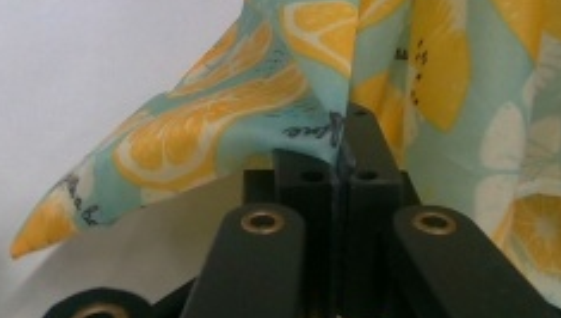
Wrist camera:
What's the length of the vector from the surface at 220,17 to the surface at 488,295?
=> 23.7 centimetres
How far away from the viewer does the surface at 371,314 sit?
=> 9.1 centimetres
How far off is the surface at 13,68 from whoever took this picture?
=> 22.8 centimetres
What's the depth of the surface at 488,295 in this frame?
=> 6.3 centimetres
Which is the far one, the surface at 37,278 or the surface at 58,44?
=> the surface at 58,44
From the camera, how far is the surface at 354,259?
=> 8.9 centimetres
